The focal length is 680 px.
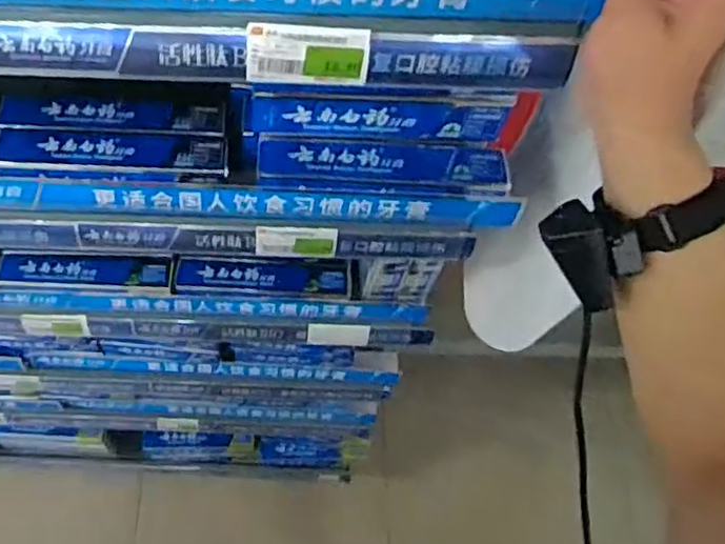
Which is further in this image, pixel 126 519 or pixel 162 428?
pixel 126 519

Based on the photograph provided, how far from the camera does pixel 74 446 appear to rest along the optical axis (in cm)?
128.5

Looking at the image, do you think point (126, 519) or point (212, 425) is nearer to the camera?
point (212, 425)

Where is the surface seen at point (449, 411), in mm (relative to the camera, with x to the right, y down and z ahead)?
(178, 293, 1459)

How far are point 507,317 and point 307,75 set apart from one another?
39.9 centimetres

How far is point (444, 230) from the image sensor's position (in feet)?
2.203

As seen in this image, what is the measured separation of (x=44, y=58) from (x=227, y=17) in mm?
128

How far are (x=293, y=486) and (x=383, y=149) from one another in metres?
1.007

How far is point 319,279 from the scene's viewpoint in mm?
829

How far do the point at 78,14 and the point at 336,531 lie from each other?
1243mm

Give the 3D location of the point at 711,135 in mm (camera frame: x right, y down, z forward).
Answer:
(461, -183, 985)

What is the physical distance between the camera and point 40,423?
1.235m

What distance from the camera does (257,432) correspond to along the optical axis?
131.7 centimetres

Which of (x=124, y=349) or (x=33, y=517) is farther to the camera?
(x=33, y=517)

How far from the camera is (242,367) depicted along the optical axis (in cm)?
104.8

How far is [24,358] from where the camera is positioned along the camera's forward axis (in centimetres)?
99.7

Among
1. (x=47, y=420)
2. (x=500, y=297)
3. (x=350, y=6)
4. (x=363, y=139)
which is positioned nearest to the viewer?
(x=350, y=6)

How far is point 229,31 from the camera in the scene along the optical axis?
17.40 inches

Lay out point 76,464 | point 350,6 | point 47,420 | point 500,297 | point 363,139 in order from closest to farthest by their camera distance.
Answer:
point 350,6
point 363,139
point 500,297
point 47,420
point 76,464

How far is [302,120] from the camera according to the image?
0.612 metres

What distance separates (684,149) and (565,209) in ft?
0.229

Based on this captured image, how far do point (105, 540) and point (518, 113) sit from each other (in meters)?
1.237

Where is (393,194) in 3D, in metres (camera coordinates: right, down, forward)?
(0.027, -0.073, 0.645)
